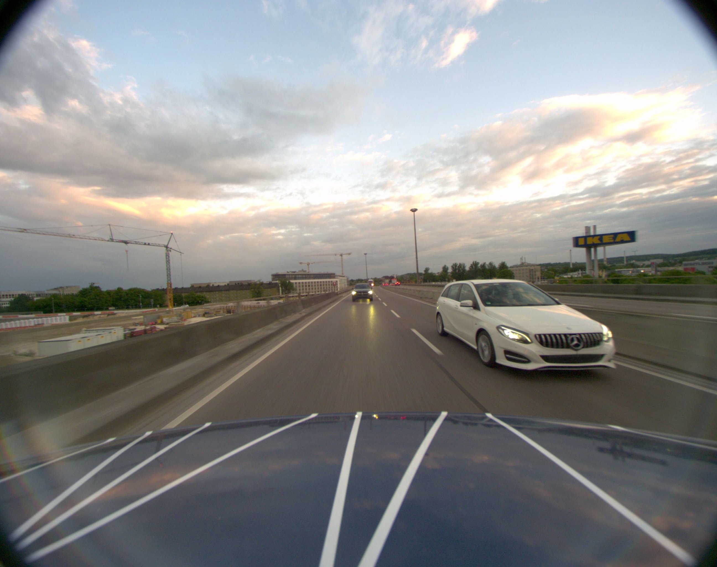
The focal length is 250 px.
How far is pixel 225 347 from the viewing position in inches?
239

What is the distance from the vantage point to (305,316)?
1181 centimetres

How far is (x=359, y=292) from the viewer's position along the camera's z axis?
21.7 metres

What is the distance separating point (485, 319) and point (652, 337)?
3.06 metres

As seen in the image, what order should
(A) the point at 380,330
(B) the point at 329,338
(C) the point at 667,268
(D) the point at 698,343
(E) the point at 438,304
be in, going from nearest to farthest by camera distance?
(D) the point at 698,343
(E) the point at 438,304
(B) the point at 329,338
(A) the point at 380,330
(C) the point at 667,268

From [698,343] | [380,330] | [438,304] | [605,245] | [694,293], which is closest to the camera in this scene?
[698,343]

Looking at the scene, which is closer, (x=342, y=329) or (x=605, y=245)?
(x=342, y=329)

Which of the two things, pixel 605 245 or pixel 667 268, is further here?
pixel 605 245

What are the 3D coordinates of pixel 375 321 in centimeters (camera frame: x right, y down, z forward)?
(67, 152, 1078)

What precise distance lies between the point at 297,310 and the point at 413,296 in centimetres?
1638

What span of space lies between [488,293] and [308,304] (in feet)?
35.0

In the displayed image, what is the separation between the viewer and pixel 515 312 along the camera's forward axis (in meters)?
5.53

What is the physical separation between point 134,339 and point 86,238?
49122 mm

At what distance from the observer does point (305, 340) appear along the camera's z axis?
25.5 feet

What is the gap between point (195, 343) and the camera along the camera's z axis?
5.14 m

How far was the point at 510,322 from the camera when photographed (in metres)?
5.08

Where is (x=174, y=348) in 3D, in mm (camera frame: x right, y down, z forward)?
(-3364, 1126, 4576)

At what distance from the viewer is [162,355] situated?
428 cm

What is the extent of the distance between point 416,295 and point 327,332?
19.5 meters

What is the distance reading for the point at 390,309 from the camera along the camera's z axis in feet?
50.3

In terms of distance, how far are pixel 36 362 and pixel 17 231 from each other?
240 feet

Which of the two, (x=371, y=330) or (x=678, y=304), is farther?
(x=678, y=304)

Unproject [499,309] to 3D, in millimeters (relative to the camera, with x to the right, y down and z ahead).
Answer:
(3139, 531, 5660)
